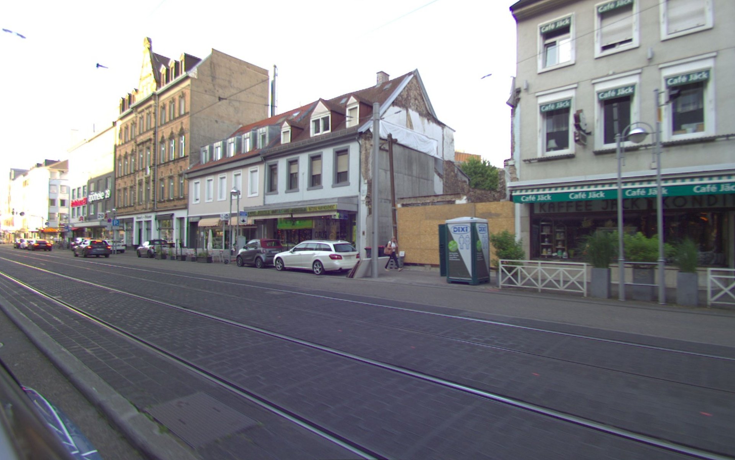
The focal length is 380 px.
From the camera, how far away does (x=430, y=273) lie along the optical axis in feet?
56.6

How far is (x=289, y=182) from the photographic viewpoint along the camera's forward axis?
25.7 meters

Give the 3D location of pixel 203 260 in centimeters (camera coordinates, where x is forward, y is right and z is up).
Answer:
(2394, -1034, -185)

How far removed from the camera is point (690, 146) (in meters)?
12.2

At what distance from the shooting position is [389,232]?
22.3m

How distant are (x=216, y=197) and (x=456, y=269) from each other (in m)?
24.5

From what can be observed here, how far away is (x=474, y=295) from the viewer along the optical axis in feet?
35.8

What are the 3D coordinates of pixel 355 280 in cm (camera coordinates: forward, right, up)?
(1537, -50, -198)

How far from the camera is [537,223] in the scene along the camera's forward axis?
1584 centimetres

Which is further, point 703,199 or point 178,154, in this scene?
point 178,154

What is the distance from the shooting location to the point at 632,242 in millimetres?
10498

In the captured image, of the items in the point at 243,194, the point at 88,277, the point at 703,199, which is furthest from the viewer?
the point at 243,194

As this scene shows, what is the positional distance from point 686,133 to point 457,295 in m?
9.14

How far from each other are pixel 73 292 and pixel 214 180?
23.7 m

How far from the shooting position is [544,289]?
11588 mm

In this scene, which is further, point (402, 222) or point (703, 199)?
point (402, 222)

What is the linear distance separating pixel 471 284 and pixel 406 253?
5.94 metres

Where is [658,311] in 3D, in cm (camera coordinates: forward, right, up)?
(865, 650, -178)

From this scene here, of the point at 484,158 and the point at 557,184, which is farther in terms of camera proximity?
the point at 484,158

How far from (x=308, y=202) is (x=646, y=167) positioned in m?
15.3

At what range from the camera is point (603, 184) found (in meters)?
12.3

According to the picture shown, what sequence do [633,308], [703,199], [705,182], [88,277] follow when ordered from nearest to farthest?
[633,308], [705,182], [703,199], [88,277]

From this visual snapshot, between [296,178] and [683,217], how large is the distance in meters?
21.6
